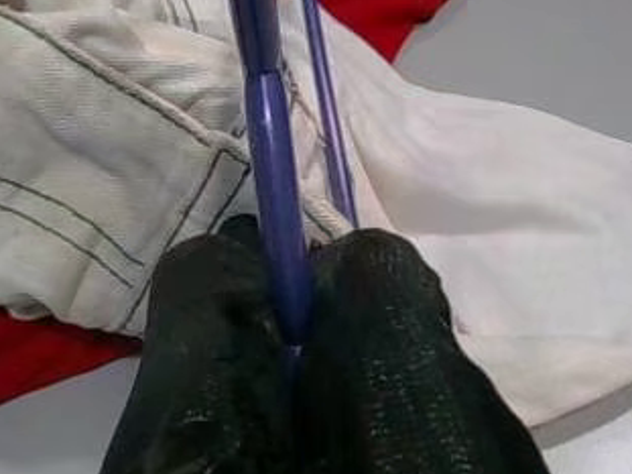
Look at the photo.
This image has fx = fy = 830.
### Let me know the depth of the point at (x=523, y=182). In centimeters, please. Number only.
26

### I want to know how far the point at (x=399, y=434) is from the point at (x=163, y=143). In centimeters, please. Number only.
11

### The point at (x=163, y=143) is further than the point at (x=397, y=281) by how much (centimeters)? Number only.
9

